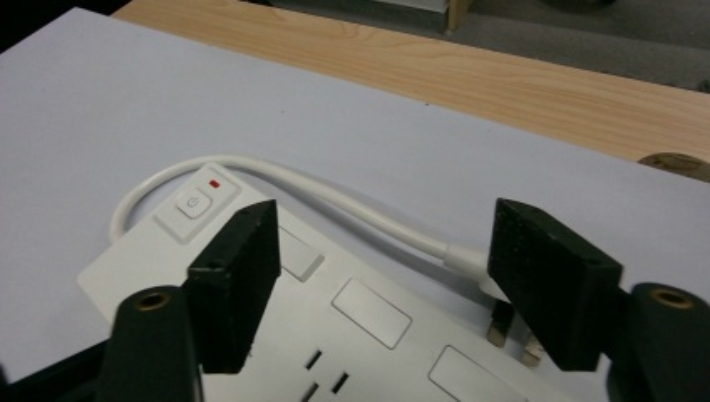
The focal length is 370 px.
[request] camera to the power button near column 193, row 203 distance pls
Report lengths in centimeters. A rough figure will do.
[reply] Around 18cm
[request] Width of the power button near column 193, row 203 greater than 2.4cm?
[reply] Nope
